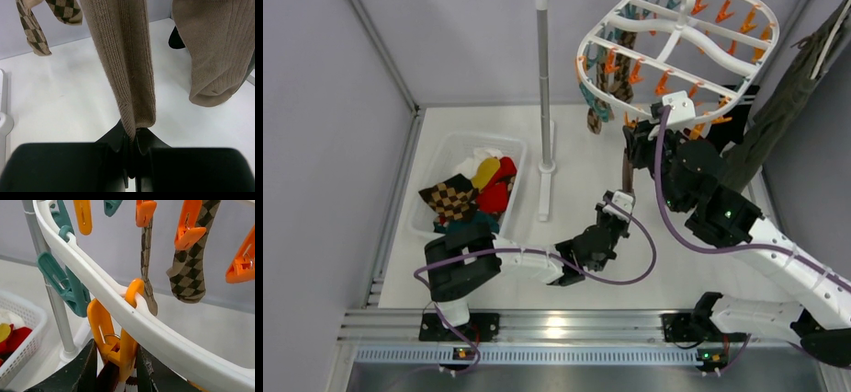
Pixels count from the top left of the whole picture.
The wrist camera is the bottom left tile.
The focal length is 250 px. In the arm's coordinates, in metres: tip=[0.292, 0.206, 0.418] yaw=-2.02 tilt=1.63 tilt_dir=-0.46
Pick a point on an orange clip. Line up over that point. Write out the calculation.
Orange clip: at (111, 336)
Where the gripper would land: (117, 343)
Error right in the picture ≈ -0.004 m
Error up in the picture ≈ -0.004 m
Picture right, in the arm's axes = (cos(yaw), sin(yaw)) = (cos(-2.02), sin(-2.02)) = (-0.434, -0.901)
Picture up, in the arm's axes = (-sin(yaw), cos(yaw)) = (0.901, -0.434)
Move = error right × picture right + error up × picture up = -0.004 × (-0.434, -0.901) + (-0.004) × (0.901, -0.434) = (-0.002, 0.005) m
Target = tip + move = (0.292, 0.206) + (-0.002, 0.005) = (0.290, 0.211) m
Length of the move = √((-0.002)² + 0.005²) = 0.005 m
Lined up to begin with (within 0.02 m)? 0.005 < 0.02, so yes
